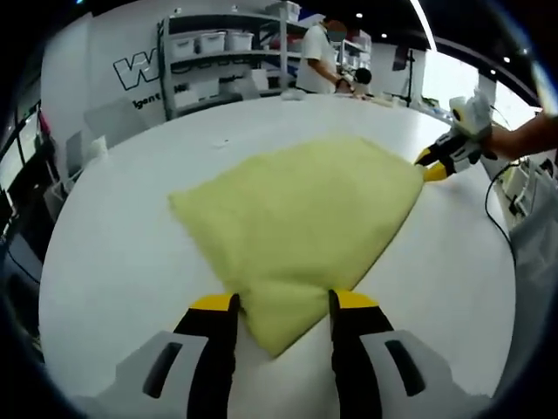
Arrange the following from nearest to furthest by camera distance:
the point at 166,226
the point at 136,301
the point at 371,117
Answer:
the point at 136,301 < the point at 166,226 < the point at 371,117

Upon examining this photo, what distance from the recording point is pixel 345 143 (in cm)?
32.6

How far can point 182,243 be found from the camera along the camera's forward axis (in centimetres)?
16.0

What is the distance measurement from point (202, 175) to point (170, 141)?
0.276 m

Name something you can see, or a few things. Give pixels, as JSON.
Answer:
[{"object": "white round counter", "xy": [122, 253]}, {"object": "shelving rack", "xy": [222, 57]}]

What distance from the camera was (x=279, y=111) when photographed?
1.990 ft

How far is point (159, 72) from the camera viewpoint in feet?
4.674

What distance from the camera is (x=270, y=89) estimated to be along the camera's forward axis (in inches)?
81.32

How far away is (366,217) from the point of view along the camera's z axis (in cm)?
16.6

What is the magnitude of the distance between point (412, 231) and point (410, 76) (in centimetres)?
230.5

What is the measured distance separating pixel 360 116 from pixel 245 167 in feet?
1.842

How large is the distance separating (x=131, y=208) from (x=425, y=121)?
4.453 ft

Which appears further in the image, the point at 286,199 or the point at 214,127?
the point at 214,127

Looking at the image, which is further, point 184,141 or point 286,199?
point 184,141

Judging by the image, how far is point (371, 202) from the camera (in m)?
0.184

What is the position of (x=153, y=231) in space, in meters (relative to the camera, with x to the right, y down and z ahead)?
(-0.145, 0.025, 0.170)

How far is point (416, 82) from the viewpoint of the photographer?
3.034m

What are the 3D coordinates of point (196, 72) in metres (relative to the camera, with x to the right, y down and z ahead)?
(-1.148, -1.815, 1.777)
